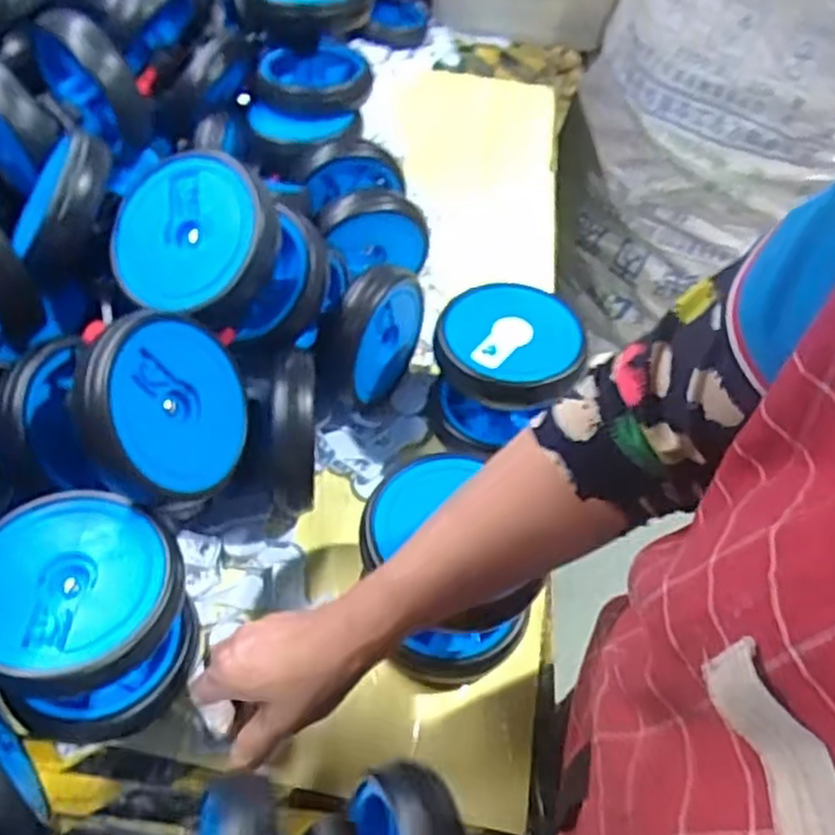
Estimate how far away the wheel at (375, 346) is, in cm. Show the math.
Opposite edges: (373, 267), (372, 408)
True span ≈ 13.0 cm
Span in pixels = √((373 - 372)² + (408 - 267)²) = 141 px
Focal length ≈ 760 px
Distance = focal length · true span / span in pixels = 760 · 13.0 / 141 = 70.1 cm
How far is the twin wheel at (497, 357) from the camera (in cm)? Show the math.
Opposite edges: (491, 283), (491, 453)
True span ≈ 15.4 cm
Span in pixels = 453 - 283 = 170 px
Distance = focal length · true span / span in pixels = 760 · 15.4 / 170 = 68.8 cm
